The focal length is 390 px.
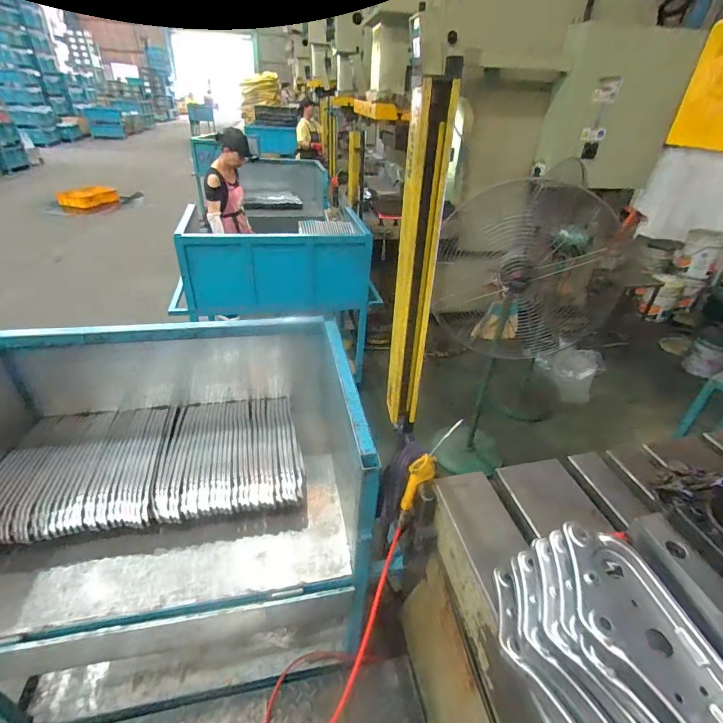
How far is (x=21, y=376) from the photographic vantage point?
103.1 centimetres

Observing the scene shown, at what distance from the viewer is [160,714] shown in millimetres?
1040

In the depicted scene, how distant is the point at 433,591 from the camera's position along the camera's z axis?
0.920m

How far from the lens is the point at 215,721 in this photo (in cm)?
103.0

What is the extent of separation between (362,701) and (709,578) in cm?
108.2

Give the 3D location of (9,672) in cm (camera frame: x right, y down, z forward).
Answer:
(-90.7, 79.9, 101.6)

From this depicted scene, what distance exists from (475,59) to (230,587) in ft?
8.182

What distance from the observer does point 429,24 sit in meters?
1.732

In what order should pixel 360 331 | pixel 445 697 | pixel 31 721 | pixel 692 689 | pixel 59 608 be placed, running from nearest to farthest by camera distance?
pixel 692 689
pixel 59 608
pixel 445 697
pixel 31 721
pixel 360 331

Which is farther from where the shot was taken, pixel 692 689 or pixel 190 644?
pixel 190 644

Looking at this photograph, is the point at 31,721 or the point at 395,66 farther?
the point at 395,66

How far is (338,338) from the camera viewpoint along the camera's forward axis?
108.4cm

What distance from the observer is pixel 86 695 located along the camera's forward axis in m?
1.092

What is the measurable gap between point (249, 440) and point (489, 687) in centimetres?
77.9

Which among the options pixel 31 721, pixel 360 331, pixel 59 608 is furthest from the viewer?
pixel 360 331

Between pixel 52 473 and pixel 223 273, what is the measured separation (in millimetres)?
1098

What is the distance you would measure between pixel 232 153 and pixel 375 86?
94.5cm

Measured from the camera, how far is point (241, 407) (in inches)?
50.19

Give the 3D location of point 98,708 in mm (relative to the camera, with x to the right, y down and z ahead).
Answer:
(-720, 948, 1080)

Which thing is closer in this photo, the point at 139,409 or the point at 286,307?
the point at 139,409

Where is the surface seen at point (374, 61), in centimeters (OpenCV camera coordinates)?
(7.7, -175.4, 230.4)

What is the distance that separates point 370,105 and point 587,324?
194.9cm

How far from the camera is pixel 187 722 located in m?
1.030
